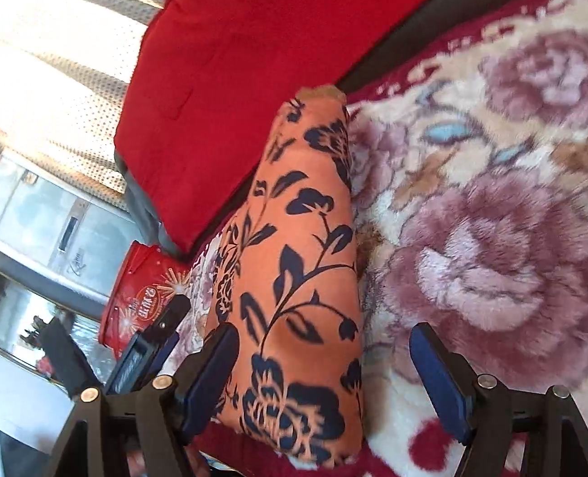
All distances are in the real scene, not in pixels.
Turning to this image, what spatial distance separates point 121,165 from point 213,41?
703mm

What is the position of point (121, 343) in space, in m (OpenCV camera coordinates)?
(-0.495, 0.288, 0.634)

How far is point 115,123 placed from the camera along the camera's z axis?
0.92 metres

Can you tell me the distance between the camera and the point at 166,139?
0.65 meters

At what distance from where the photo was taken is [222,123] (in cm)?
53.3

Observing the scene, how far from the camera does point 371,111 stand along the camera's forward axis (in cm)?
29.8

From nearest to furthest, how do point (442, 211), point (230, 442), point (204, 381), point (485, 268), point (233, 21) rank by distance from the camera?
point (204, 381) < point (485, 268) < point (442, 211) < point (230, 442) < point (233, 21)

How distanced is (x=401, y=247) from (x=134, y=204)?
114.5cm

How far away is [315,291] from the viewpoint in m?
0.15

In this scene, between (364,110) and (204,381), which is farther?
(364,110)

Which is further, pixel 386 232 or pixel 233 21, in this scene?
pixel 233 21

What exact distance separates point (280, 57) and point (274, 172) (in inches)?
12.16

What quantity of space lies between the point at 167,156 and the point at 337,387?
0.73 metres

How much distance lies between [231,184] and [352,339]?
0.54 m

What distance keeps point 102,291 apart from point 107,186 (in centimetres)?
52.9

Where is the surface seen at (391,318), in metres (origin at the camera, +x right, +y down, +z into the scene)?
(0.061, 0.051, 0.163)

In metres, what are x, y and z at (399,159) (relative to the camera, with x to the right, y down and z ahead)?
(0.091, -0.070, 0.223)

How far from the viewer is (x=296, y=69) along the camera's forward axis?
395 millimetres

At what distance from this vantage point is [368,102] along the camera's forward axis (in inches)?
12.46

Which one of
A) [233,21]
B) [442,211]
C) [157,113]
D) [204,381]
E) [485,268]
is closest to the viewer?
[204,381]

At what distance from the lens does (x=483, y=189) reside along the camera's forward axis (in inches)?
5.57

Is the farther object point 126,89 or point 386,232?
point 126,89

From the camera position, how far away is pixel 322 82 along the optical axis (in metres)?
0.39
